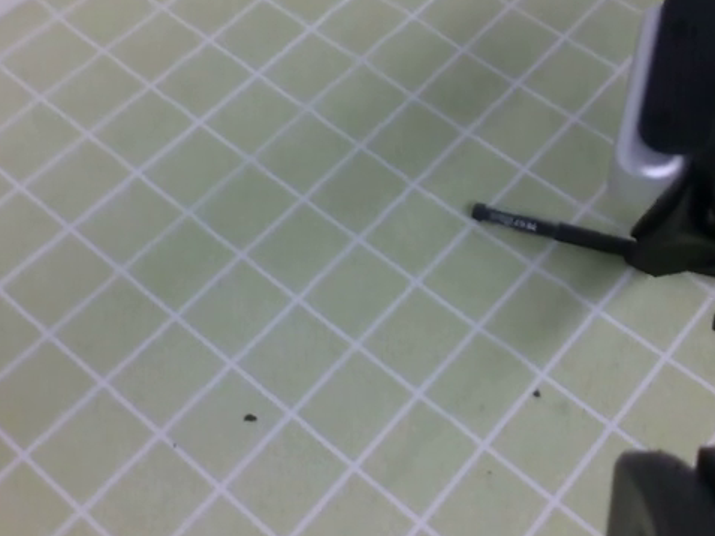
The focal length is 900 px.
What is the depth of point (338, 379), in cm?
44.2
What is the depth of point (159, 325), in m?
0.45
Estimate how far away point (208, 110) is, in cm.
51.9
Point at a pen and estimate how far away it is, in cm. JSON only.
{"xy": [551, 231], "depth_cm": 48.4}
